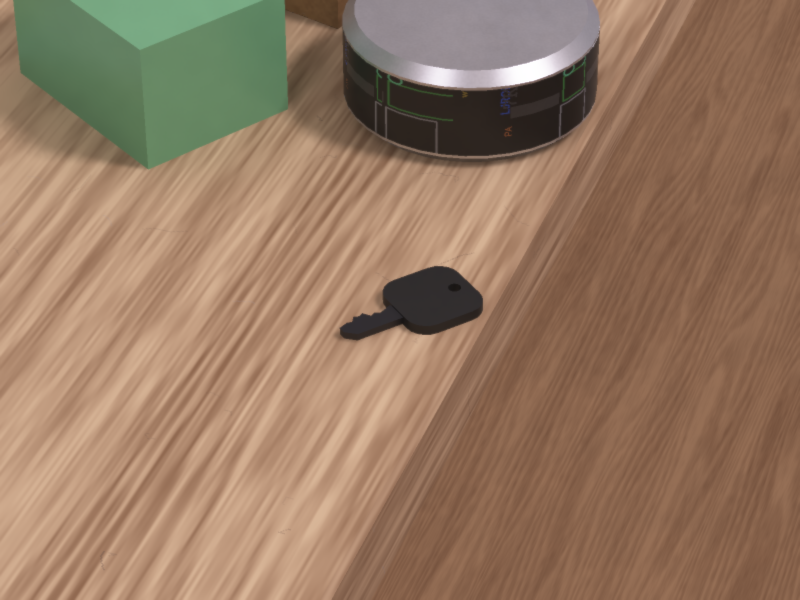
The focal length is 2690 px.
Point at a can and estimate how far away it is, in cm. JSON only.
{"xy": [470, 73], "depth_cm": 85.6}
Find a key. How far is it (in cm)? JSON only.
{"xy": [421, 304], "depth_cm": 81.0}
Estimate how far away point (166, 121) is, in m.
0.869
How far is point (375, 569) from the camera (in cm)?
75.0
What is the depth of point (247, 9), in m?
0.868
